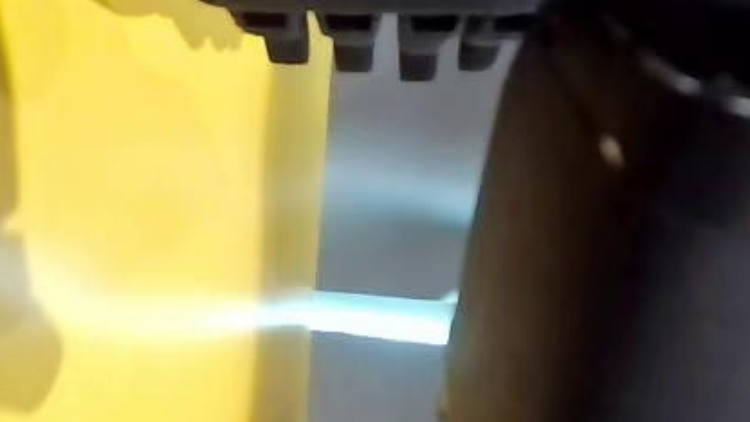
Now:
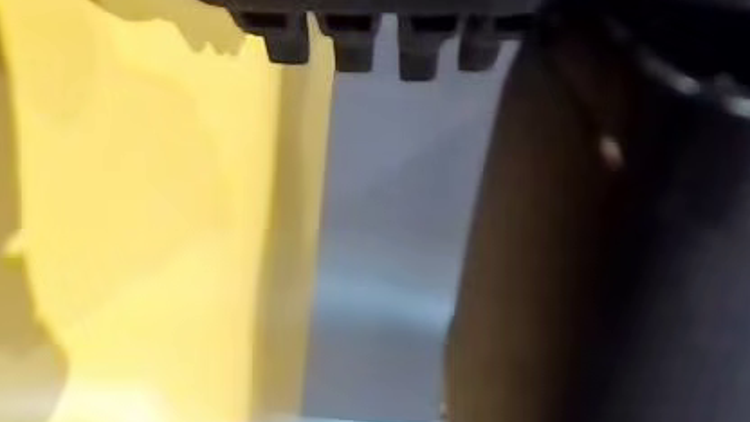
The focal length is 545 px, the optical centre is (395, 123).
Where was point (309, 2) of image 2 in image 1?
on the gripper
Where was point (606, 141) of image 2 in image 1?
on the gripper
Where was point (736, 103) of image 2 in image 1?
on the gripper
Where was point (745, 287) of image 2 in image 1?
on the gripper
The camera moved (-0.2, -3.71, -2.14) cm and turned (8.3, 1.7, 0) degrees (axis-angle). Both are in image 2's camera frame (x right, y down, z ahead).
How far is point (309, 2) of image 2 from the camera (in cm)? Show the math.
Same point in image 1: it moves with the camera, so can't triangulate
Depth by eye: about 7.8 cm
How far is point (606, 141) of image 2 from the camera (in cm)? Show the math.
Same point in image 1: it moves with the camera, so can't triangulate
Depth by eye: about 4.5 cm
